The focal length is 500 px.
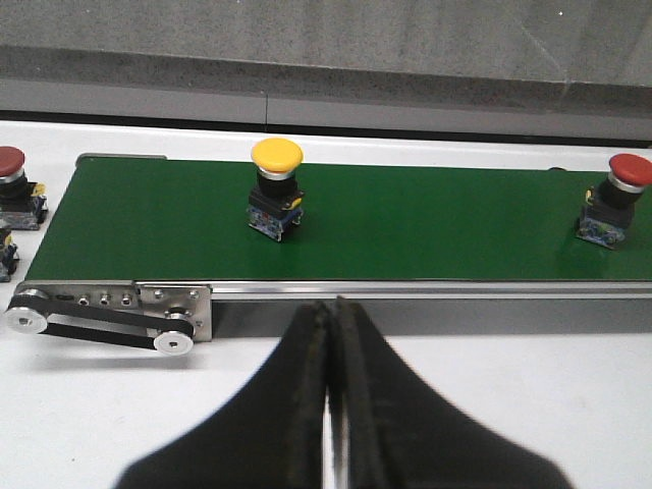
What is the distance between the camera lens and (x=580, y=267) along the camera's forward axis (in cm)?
41.1

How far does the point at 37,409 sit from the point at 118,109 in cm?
37.7

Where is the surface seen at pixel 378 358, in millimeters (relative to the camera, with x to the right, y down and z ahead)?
(9, 25, 90)

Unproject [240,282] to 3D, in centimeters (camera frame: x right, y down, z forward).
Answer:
(-6.3, 4.5, 36.8)

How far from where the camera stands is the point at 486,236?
1.412 feet

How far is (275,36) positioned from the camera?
2.059 ft

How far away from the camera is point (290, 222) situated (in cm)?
40.2

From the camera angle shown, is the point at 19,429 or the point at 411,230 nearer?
the point at 19,429

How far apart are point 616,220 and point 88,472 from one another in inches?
17.07

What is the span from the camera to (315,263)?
388mm

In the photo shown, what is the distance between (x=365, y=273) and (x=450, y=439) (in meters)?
0.322

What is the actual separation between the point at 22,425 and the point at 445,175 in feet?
1.314

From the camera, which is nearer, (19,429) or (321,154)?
(19,429)

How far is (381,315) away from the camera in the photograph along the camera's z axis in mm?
447

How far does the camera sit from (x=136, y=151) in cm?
58.2

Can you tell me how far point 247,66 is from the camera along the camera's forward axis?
0.576 m

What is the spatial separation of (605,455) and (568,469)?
0.032 metres

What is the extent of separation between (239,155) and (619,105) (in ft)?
1.619

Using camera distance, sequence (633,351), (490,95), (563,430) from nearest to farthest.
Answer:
(563,430)
(633,351)
(490,95)

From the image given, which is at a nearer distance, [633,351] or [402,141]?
[633,351]

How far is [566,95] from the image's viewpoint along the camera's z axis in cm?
63.6

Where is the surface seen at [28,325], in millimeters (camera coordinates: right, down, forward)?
(-202, 70, 340)

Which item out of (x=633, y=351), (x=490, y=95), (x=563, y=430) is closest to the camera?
(x=563, y=430)
